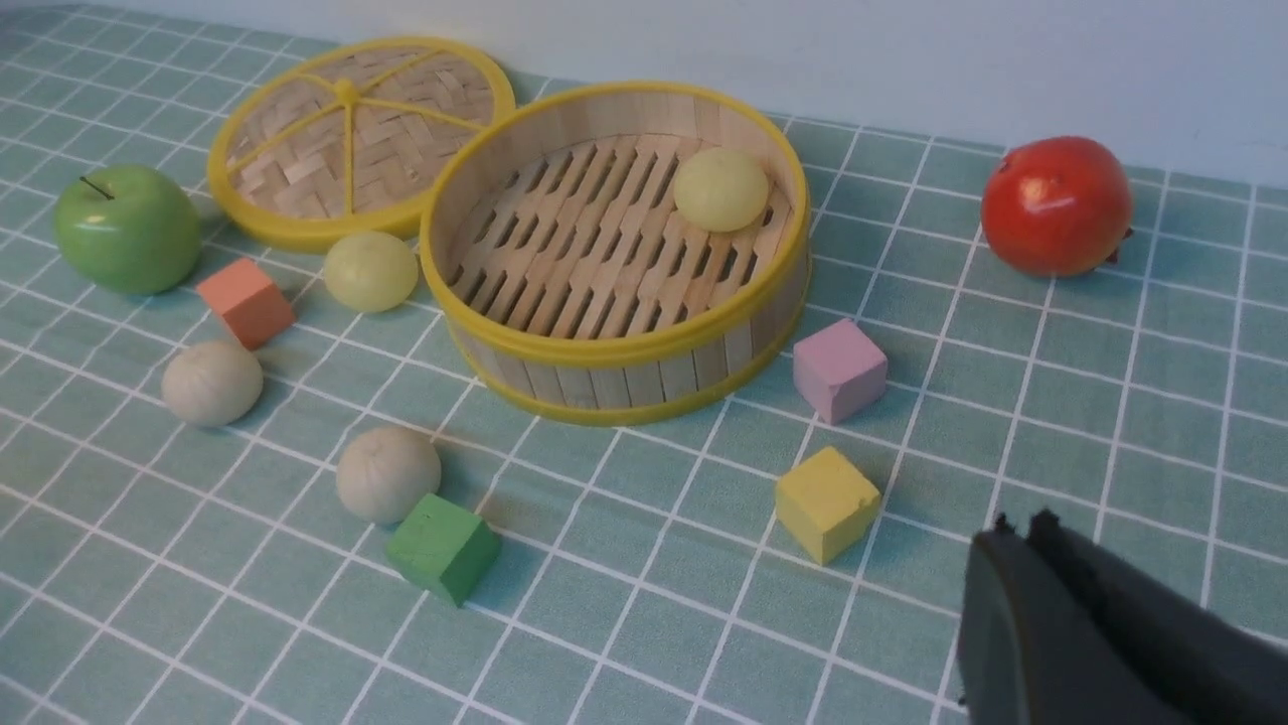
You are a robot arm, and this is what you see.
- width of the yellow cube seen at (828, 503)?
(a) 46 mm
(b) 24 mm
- (a)
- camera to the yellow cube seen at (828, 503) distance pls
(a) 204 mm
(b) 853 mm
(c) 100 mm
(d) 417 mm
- (d)
